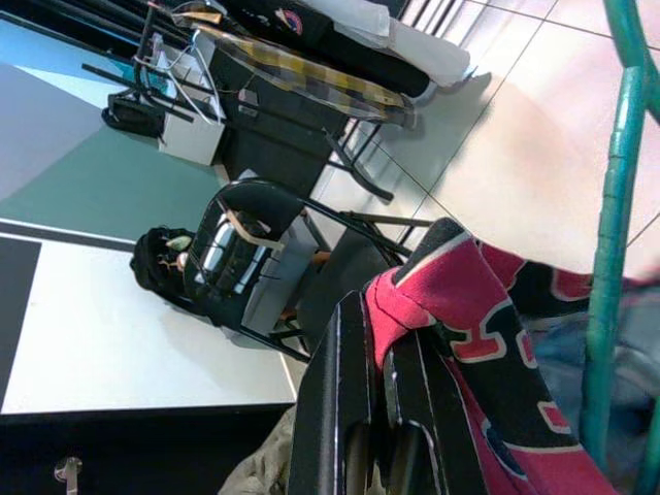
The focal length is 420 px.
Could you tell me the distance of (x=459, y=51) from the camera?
116.1 centimetres

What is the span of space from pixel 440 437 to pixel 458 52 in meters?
1.276

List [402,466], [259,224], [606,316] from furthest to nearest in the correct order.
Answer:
[259,224], [606,316], [402,466]

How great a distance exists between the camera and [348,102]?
3.512 ft

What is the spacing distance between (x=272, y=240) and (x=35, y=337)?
842 mm

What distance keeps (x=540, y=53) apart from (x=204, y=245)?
38.20 inches

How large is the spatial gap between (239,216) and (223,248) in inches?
3.09

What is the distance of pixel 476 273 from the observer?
7.3 centimetres

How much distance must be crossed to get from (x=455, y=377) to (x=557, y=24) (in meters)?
1.258

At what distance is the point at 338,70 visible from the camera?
1.109 meters

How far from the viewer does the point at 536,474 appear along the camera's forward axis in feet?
0.242

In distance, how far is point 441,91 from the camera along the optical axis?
1.258 meters

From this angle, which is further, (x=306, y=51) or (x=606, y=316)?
(x=306, y=51)

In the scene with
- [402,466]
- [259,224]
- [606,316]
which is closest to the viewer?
[402,466]

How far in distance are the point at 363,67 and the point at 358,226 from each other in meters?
0.489

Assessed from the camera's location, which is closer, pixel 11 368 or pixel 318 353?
pixel 318 353

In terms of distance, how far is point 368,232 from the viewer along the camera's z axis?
35.15 inches

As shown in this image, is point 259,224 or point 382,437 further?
point 259,224

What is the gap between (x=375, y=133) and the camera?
147.0 cm

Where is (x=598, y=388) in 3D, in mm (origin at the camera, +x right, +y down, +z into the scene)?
(62, 34, 96)

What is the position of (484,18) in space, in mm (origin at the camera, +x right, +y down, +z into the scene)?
(454, -674, 1246)

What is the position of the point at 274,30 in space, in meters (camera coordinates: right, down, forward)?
(-0.147, -0.534, 1.046)

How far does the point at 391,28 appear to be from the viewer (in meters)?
1.063
